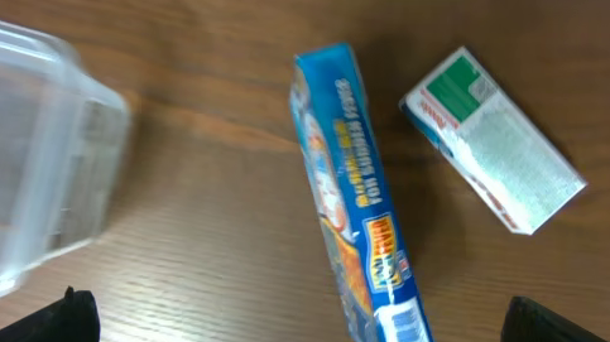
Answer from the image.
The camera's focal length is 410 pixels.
If the end effector travels 9 centimetres straight along where it's pointed, does it stop short of the container located at <13, 123>? Yes or no? Answer: Yes
If the end effector travels 14 centimetres straight along where it's pointed, does it stop short of the blue packet located at <388, 326>? Yes or no? Answer: No
My fingers vs the blue packet located at <388, 326>: how far apart, left to right? Answer: 4.0 centimetres right to line up with the blue packet located at <388, 326>.
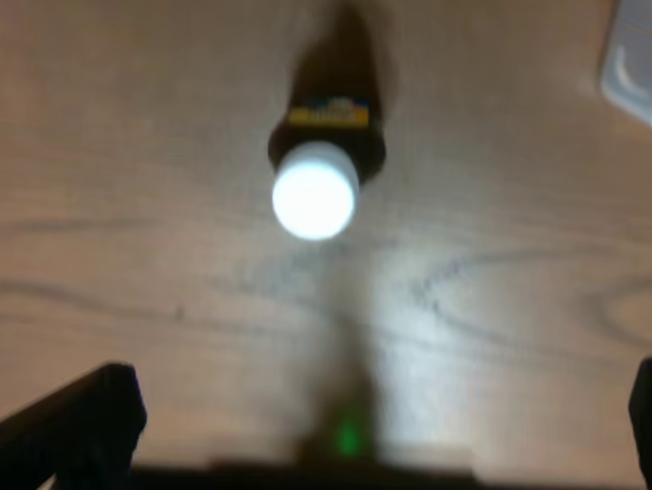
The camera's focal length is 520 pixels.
If the end effector travels 20 centimetres straight along where it's pointed, does it stop short of the dark bottle located at <326, 147>? Yes or no? Answer: No
My fingers vs the dark bottle located at <326, 147>: how far apart, left to right? Answer: 1.6 centimetres left to line up with the dark bottle located at <326, 147>.
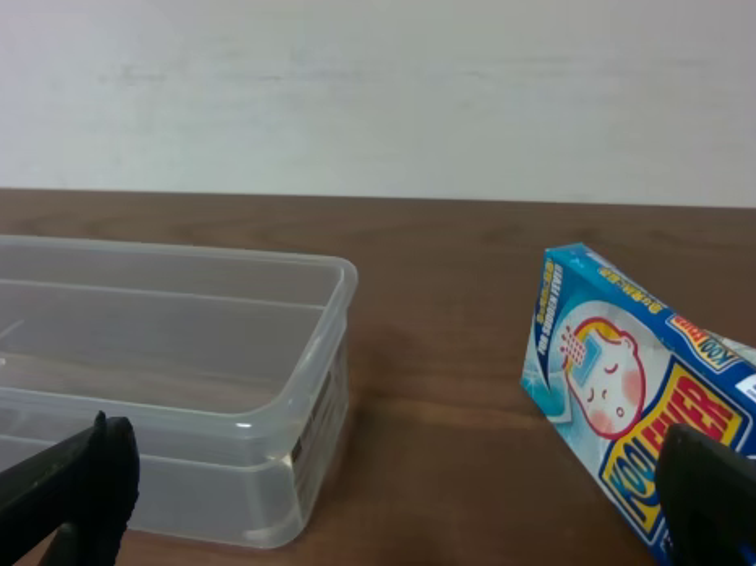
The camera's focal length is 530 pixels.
If the end effector travels 20 centimetres straight along where it's pointed, does it stop short of the container located at <46, 330>? Yes or no? Answer: Yes
My fingers vs the container located at <46, 330>: how far apart, left to right? Answer: 24.6 centimetres left to line up with the container located at <46, 330>.
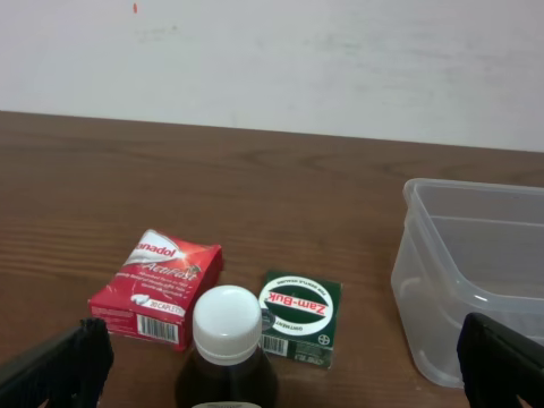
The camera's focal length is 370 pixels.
If the end effector travels 7 centimetres straight along where it's pointed, does it stop short of the green Zam-Buk box located at <299, 298>? Yes or no? Answer: Yes
My fingers vs the green Zam-Buk box located at <299, 298>: how far apart, left to right? Answer: 1.9 centimetres right to line up with the green Zam-Buk box located at <299, 298>.
